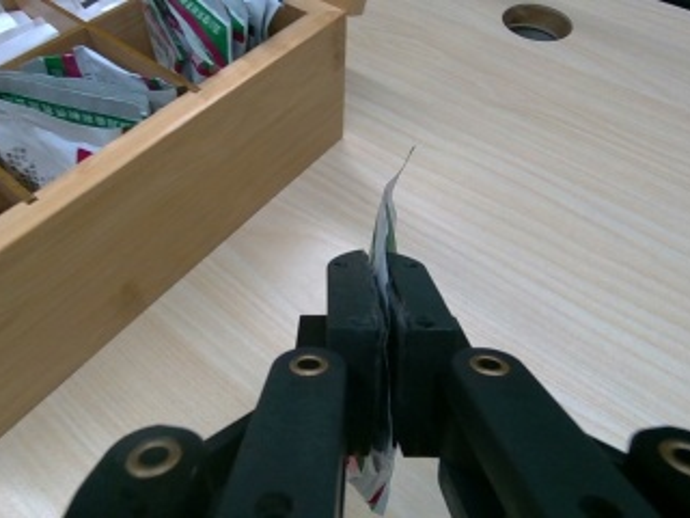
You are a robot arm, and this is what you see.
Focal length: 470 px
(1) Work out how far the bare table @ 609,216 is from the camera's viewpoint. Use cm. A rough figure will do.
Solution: The bare table @ 609,216 sits about 24 cm away.
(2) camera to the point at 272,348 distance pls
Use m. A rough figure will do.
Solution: Estimated at 0.20 m.
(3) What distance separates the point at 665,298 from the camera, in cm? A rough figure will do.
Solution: About 22 cm.
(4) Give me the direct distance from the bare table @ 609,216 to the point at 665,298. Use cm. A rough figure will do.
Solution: ~5 cm
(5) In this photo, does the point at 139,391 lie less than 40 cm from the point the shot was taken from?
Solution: yes
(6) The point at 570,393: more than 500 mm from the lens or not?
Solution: no
